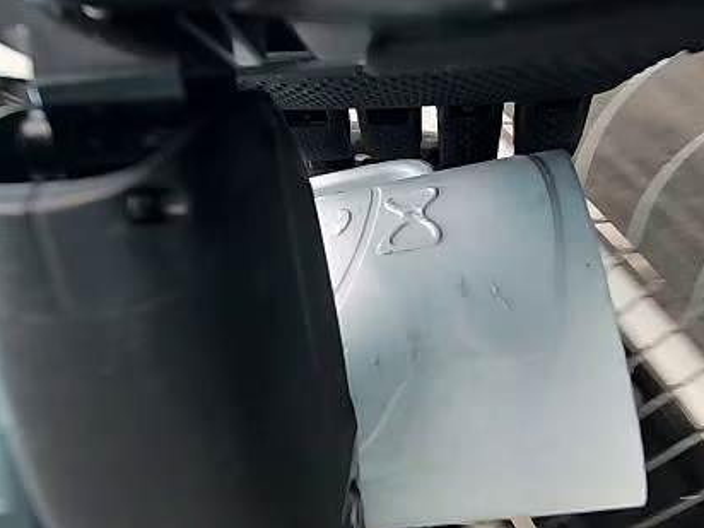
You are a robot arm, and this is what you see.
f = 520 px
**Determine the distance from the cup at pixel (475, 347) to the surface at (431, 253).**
0.8 inches

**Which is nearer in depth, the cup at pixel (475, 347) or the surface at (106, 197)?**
the surface at (106, 197)

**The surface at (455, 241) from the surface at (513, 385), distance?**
1.1 inches

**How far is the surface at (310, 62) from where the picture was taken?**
2.4 inches

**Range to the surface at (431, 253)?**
3.8 inches

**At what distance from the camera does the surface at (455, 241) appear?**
3.8 inches

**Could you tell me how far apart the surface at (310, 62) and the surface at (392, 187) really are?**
1.8 inches

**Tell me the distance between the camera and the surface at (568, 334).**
3.5 inches

